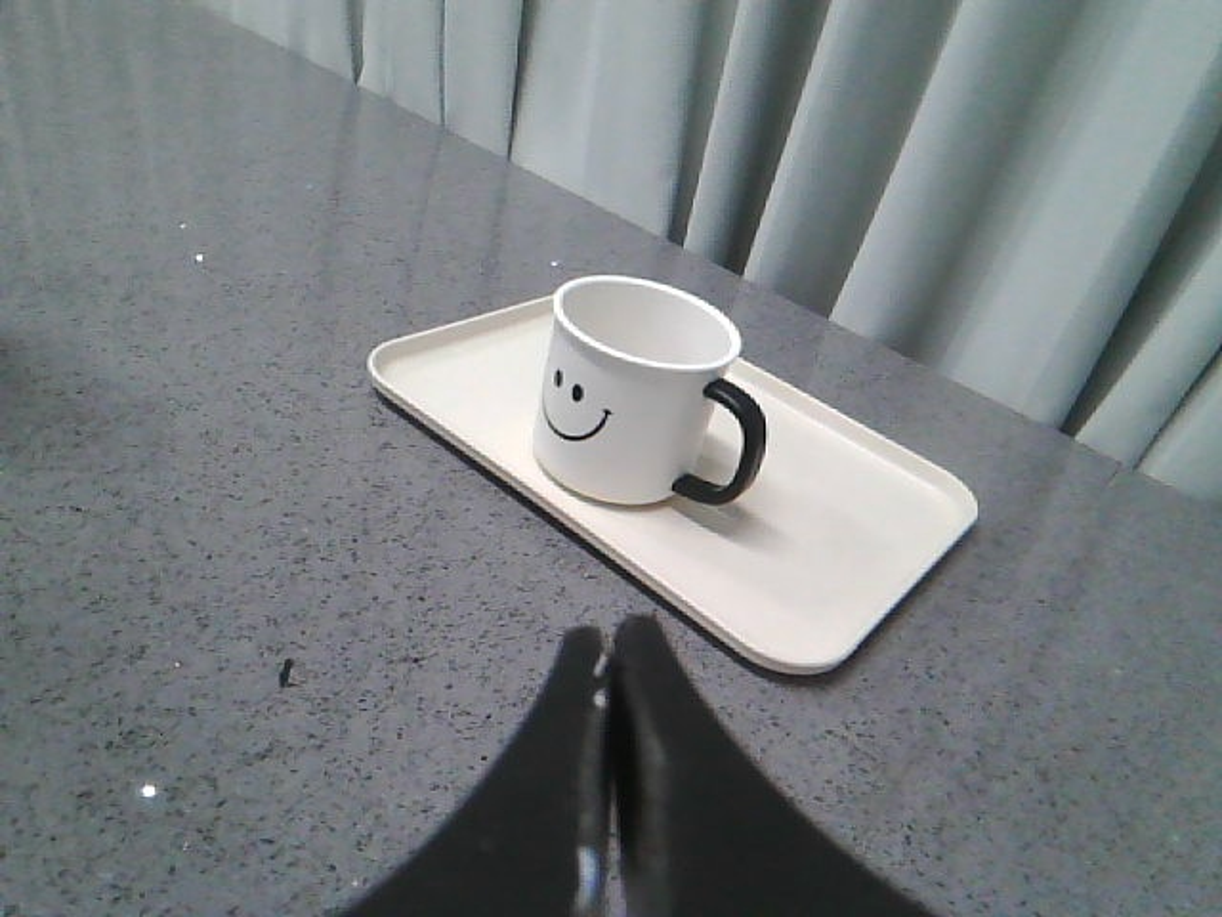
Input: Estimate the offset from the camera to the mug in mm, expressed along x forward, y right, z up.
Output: (427, 12, 21)
